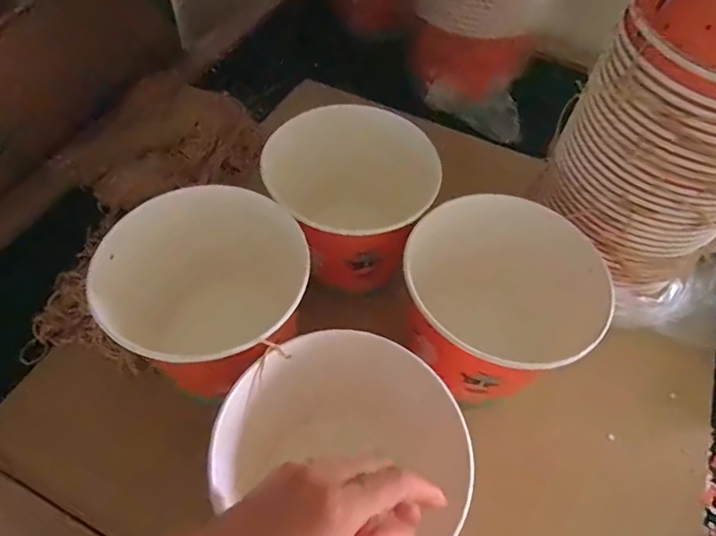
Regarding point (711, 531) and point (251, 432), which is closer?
point (251, 432)

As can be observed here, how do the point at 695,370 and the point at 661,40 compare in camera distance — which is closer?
the point at 661,40

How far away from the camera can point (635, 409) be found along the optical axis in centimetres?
47.9

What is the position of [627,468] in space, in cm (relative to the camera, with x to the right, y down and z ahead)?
(23.8, 17.7, 44.1)

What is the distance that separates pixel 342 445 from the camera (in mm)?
341

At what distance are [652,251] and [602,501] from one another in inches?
8.59

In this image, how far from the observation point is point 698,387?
0.494 m

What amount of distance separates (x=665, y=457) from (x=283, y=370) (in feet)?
1.165

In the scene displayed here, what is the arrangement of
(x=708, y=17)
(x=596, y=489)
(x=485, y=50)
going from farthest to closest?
1. (x=485, y=50)
2. (x=596, y=489)
3. (x=708, y=17)

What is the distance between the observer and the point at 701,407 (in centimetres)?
48.3

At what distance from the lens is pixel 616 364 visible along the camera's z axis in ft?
1.668

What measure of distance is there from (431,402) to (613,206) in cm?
22.9

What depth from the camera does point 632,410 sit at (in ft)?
1.568

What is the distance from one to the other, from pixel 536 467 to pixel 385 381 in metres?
0.192

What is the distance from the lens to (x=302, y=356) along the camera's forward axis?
1.185 feet

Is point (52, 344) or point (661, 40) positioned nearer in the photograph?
point (661, 40)

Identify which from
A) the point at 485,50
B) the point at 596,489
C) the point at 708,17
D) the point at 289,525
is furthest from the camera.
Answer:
the point at 485,50

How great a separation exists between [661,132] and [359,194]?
0.245 m

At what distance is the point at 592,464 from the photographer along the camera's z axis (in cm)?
44.5

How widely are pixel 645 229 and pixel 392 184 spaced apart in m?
0.219

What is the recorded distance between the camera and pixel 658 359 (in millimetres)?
508

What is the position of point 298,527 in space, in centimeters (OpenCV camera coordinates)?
(-2.7, 11.9, 22.9)

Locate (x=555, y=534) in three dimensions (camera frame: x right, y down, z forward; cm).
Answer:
(15.9, 21.4, 40.2)
